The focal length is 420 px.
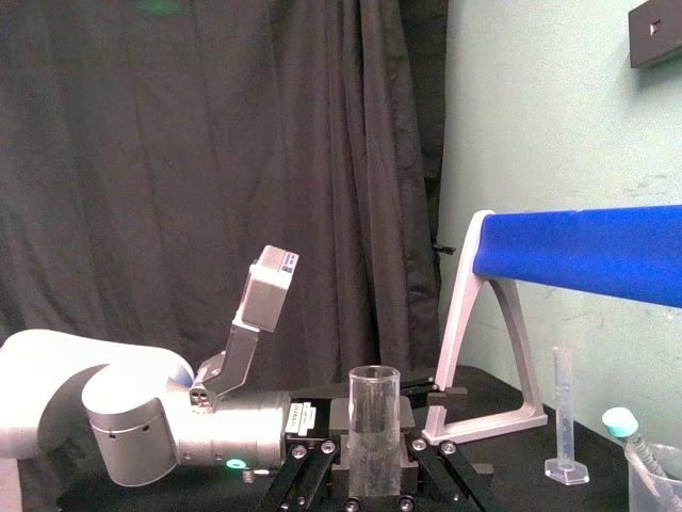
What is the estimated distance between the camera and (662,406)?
70.0 cm

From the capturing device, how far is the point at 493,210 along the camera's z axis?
3.500ft

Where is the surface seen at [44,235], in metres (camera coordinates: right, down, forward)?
(-0.830, -0.076, 1.146)

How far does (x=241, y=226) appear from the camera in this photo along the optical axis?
1.139 metres

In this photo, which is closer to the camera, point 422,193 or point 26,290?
point 422,193

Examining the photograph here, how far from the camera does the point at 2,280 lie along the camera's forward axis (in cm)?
113.7

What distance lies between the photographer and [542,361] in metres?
0.956

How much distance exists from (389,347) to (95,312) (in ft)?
2.739

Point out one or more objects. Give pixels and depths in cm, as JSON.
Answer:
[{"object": "test tube", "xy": [375, 421], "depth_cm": 14.1}]

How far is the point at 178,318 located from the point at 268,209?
39.0 centimetres

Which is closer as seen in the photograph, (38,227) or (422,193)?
(422,193)

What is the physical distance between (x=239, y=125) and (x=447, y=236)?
683mm

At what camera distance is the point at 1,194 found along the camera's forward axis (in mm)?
1139

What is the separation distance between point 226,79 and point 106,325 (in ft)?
2.465

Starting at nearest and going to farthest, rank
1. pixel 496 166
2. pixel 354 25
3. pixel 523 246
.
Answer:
pixel 523 246, pixel 354 25, pixel 496 166

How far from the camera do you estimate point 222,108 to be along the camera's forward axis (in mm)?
1115

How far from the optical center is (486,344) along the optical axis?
3.803 ft

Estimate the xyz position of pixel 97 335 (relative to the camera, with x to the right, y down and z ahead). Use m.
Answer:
(-0.691, 0.203, 1.162)
